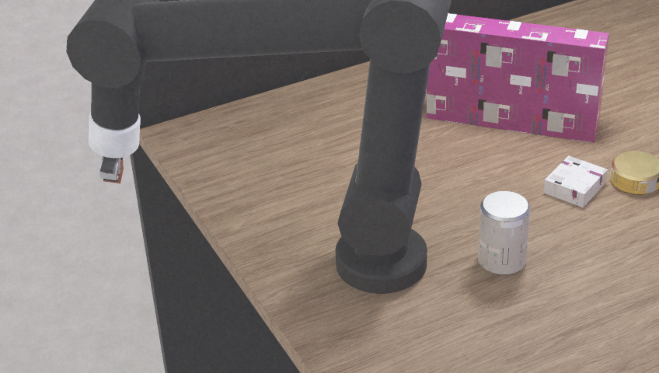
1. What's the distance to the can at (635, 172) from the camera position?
198 cm
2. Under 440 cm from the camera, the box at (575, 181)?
yes
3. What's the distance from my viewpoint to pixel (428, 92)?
217 cm
